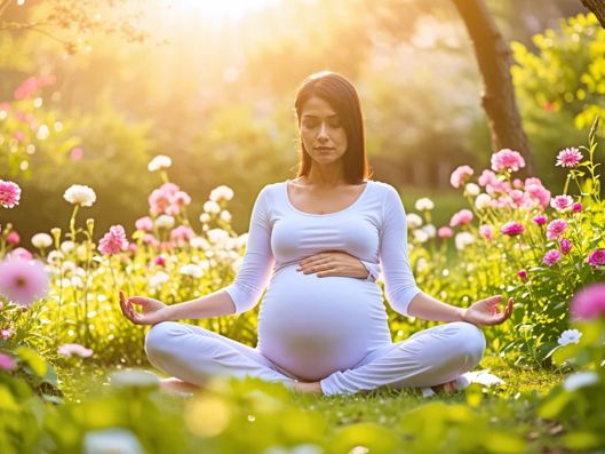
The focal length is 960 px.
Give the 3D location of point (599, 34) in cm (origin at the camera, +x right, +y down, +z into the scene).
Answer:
(234, -151, 756)

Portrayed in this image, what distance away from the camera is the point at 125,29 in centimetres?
551

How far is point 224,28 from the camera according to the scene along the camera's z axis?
80.1 ft

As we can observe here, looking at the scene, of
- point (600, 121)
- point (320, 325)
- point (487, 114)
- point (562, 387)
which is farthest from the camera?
point (600, 121)

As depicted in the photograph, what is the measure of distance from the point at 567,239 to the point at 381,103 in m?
18.8

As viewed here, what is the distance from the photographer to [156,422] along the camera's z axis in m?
2.25

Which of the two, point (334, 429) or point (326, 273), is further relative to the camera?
point (326, 273)

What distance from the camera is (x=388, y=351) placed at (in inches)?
154

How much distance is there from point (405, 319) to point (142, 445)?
11.9 feet

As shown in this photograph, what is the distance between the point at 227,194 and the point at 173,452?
12.0ft

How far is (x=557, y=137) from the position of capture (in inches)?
461

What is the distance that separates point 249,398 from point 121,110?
22.3 m

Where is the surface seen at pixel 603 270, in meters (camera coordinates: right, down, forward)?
(1.33, 0.19, 4.27)

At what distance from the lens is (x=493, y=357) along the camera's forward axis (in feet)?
16.7

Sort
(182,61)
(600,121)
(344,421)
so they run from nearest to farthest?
(344,421) → (600,121) → (182,61)

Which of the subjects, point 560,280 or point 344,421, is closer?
point 344,421

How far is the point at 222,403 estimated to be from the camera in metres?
2.25

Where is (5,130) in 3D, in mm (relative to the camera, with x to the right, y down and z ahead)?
(-2841, -918, 9143)

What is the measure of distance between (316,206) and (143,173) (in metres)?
7.35

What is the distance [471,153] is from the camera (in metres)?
20.5

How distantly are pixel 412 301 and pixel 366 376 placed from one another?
1.25 feet

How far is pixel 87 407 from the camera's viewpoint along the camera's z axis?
2.28 metres

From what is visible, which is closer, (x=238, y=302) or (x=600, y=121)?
(x=238, y=302)
